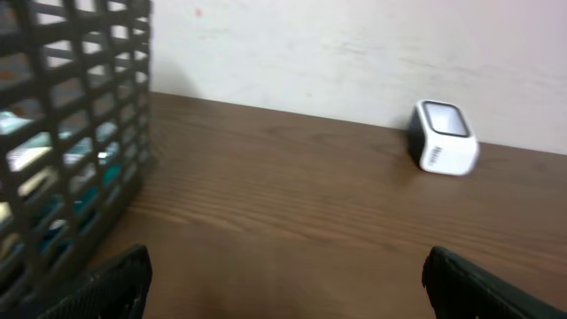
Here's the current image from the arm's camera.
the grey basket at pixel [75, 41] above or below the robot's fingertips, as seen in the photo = above
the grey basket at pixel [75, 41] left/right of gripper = left
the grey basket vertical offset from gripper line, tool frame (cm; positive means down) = -6.1
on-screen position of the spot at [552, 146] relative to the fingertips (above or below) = above
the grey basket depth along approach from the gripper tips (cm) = 11.5
